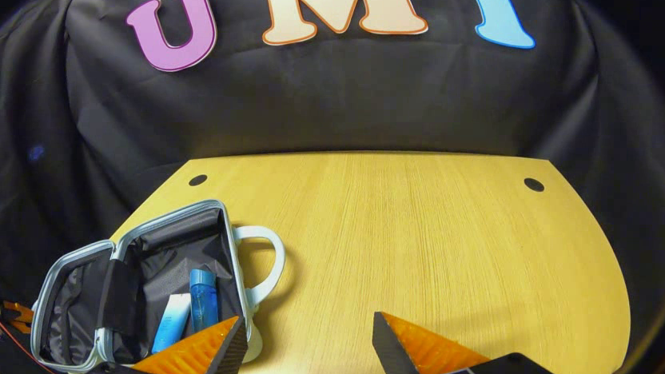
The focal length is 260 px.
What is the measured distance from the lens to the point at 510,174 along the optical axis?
1.791ft

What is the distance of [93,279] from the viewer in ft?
0.94

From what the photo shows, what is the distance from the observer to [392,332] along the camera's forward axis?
0.383 feet

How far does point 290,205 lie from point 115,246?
370 millimetres

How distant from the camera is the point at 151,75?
1.768 ft

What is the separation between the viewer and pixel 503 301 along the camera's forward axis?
27.2 centimetres

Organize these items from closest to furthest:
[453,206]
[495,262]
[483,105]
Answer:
[495,262], [453,206], [483,105]

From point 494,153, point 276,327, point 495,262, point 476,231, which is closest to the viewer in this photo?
point 276,327

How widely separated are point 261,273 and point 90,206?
35.33 inches

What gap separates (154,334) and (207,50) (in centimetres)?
68.8

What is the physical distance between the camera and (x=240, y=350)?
110 mm

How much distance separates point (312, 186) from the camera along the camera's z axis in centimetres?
57.1

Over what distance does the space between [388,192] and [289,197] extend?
0.21 meters

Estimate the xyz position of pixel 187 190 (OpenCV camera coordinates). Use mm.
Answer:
(-390, 3, 616)

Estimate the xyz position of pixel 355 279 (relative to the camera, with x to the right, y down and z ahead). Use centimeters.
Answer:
(3.5, 14.9, 34.7)

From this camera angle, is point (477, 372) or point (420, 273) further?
point (420, 273)

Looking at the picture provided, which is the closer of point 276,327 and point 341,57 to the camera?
point 276,327

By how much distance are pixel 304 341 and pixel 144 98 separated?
82.5cm

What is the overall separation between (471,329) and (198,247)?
0.46 metres

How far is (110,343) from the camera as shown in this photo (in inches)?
7.75

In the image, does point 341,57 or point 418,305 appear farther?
point 341,57

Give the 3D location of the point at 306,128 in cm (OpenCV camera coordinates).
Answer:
(-6.4, -17.2, 64.1)

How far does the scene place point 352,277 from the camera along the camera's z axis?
0.35 m
